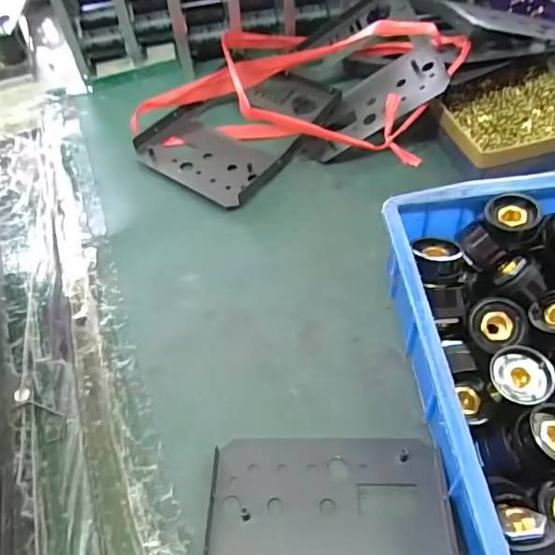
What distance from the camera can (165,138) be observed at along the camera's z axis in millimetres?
581

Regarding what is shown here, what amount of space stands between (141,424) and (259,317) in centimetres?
12.5

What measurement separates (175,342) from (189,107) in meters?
0.305

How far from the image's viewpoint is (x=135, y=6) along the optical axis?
0.711m

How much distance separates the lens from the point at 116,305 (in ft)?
1.500

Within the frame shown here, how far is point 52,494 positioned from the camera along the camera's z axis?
36.2cm

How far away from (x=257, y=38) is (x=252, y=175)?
0.206 metres

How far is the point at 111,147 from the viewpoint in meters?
0.586

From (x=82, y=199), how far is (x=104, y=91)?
0.676 ft

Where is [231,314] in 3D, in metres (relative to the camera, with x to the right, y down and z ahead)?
(-0.039, 0.031, 0.445)

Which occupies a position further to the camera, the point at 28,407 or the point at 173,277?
the point at 173,277

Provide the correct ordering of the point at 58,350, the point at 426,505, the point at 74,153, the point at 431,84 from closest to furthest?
the point at 426,505 < the point at 58,350 < the point at 431,84 < the point at 74,153

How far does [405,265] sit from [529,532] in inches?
6.68

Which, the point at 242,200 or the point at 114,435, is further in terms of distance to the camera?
the point at 242,200

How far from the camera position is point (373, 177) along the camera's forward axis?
0.538 m

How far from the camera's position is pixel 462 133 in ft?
1.657

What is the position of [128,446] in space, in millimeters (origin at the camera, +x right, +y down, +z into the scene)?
(-107, 121, 379)

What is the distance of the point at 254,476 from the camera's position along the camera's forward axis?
1.176 feet

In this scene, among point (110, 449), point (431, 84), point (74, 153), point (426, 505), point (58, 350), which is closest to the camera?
point (426, 505)

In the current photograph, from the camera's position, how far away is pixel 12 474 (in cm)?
37.0

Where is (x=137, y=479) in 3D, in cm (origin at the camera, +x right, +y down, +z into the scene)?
(-9.6, 13.9, 36.3)

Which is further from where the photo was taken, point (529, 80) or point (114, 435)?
point (529, 80)

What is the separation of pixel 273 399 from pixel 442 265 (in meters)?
0.157
